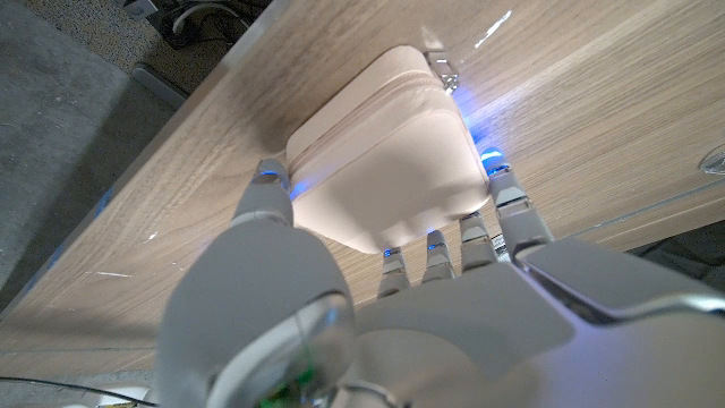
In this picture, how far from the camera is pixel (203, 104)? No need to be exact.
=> 13 centimeters
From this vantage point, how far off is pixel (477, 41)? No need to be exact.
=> 13 centimeters
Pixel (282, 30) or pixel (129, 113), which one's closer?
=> Pixel (282, 30)
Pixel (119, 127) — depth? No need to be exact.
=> 88 centimeters
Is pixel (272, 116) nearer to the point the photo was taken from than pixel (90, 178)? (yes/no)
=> Yes
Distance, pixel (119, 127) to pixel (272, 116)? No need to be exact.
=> 112 centimeters
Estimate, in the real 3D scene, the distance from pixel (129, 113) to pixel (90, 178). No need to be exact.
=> 35 centimeters
